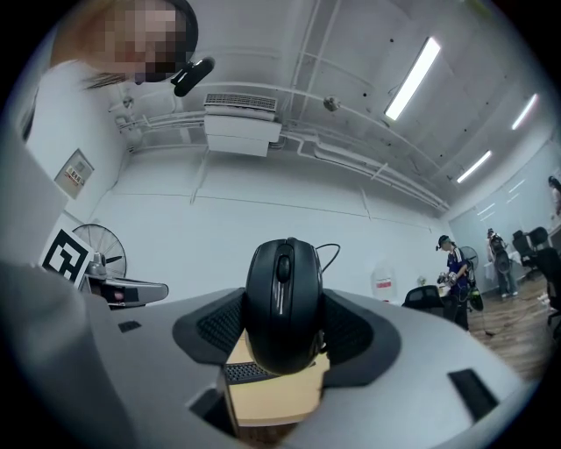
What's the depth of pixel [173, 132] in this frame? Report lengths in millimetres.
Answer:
1603 millimetres
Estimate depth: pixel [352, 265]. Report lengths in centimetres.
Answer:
148.6 centimetres
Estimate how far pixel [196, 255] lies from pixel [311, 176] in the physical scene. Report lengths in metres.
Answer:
1.932 metres
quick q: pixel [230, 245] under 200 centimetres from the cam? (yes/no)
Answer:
yes
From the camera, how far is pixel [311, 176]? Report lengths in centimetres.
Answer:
205.5 centimetres
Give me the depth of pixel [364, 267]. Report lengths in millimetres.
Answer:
1508 millimetres
